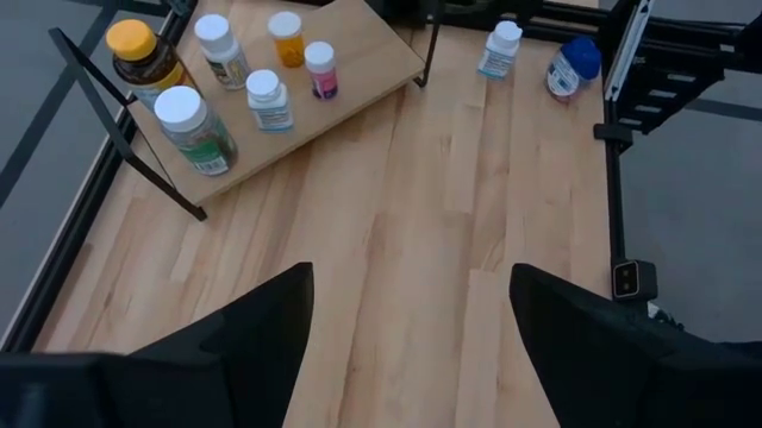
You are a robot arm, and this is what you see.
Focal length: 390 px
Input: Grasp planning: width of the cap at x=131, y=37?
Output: Something like 4.7 cm.
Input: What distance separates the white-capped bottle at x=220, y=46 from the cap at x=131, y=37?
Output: About 10.1 cm.
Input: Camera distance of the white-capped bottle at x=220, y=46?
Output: The depth is 49.3 cm.
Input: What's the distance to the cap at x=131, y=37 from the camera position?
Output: About 42.4 cm.
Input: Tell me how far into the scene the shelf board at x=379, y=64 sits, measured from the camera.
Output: The shelf board at x=379, y=64 sits about 59.1 cm away.
